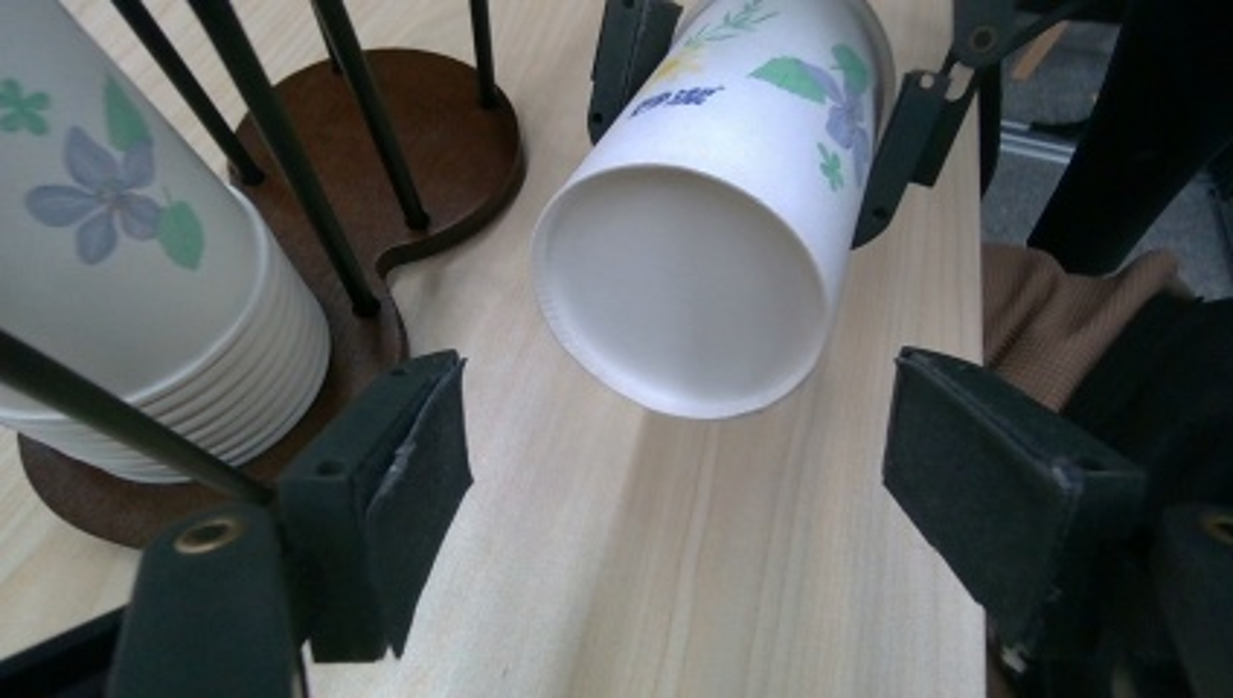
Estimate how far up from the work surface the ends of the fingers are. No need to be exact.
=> 8 cm.
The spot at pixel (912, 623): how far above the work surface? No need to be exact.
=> 0 cm.
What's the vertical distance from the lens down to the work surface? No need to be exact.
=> 18 cm.
